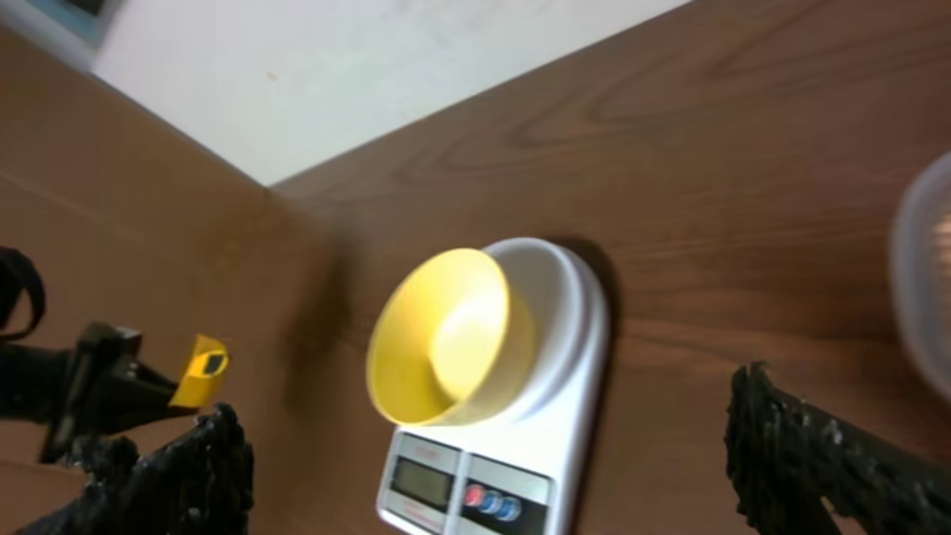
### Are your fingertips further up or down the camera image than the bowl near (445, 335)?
down

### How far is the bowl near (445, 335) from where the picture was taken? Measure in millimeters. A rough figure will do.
roughly 359 millimetres

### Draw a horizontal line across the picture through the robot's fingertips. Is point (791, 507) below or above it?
below

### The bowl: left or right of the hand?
left

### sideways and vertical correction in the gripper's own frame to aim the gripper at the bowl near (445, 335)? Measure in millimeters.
left: 21 millimetres / down: 125 millimetres

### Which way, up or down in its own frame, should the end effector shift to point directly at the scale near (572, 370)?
down

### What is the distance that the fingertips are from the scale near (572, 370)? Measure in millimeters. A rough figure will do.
roughly 205 millimetres

